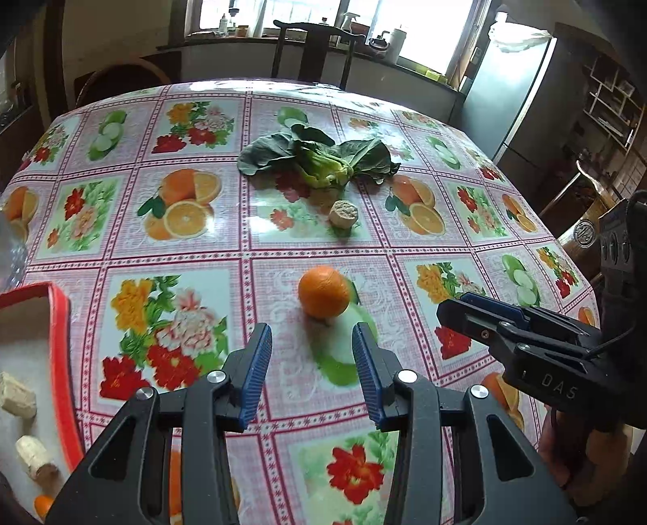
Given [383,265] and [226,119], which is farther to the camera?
[226,119]

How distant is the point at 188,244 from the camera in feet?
0.586

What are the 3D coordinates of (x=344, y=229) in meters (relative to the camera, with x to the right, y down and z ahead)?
(0.030, -0.032, 0.220)

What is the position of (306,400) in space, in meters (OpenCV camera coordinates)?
(-0.002, 0.081, 0.134)

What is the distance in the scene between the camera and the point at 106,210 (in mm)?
178

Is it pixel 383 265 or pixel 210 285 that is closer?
pixel 210 285

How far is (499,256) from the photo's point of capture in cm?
24.5

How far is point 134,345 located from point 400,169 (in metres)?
0.330

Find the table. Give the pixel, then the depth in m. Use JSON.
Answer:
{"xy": [259, 242], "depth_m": 0.193}

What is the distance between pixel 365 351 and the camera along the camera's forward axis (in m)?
0.093

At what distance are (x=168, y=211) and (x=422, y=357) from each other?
0.791ft

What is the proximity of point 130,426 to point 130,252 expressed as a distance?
0.158m

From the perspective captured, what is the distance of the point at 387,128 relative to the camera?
0.333 metres

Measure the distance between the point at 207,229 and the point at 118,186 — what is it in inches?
4.97

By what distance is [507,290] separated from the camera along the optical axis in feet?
0.719

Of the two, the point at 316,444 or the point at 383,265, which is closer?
the point at 316,444

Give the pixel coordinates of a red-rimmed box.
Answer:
[60, 364]

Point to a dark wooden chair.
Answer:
[313,49]

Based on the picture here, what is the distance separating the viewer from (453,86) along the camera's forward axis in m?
1.160

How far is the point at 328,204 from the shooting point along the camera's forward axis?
23.3cm
